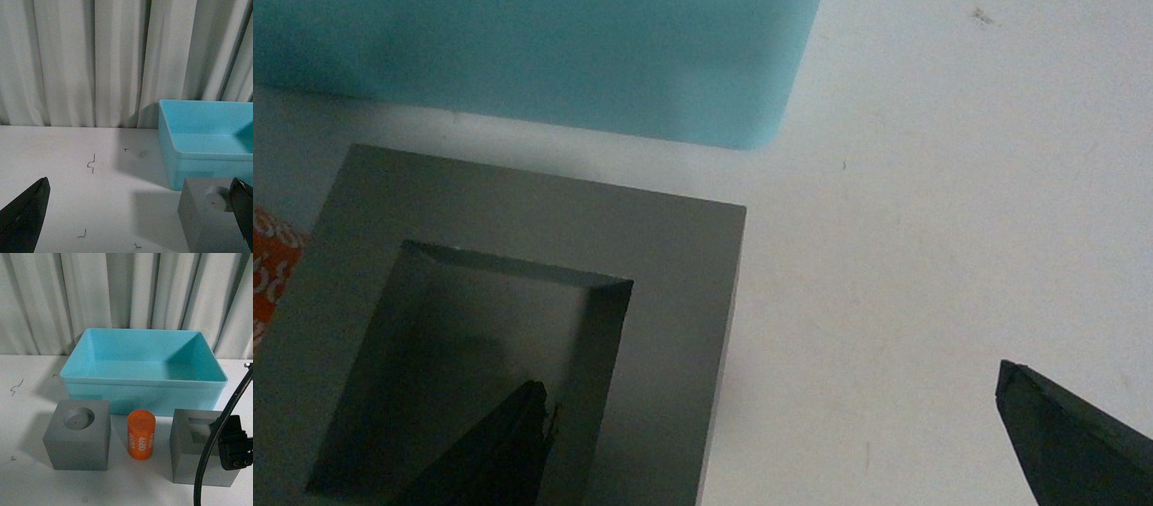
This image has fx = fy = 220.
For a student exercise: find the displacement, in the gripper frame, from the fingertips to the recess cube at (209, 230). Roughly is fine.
It needs 12 centimetres to the right, 19 centimetres down and 11 centimetres forward.
